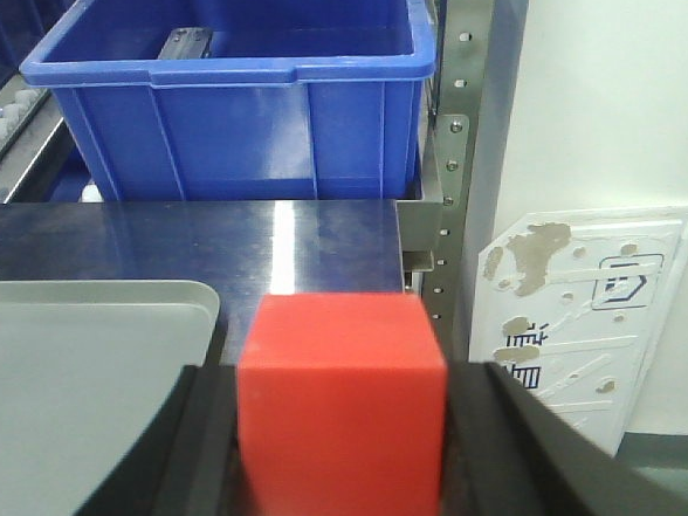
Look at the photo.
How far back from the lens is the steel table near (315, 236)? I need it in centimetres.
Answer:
51.6 centimetres.
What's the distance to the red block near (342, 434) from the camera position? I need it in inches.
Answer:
3.8 inches.
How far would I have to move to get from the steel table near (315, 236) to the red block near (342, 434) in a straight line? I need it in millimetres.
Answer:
424 millimetres.
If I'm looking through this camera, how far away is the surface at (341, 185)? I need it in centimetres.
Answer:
57.6 centimetres.
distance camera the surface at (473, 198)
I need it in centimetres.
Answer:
92.0 centimetres.
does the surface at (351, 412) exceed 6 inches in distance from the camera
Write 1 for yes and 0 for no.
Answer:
0
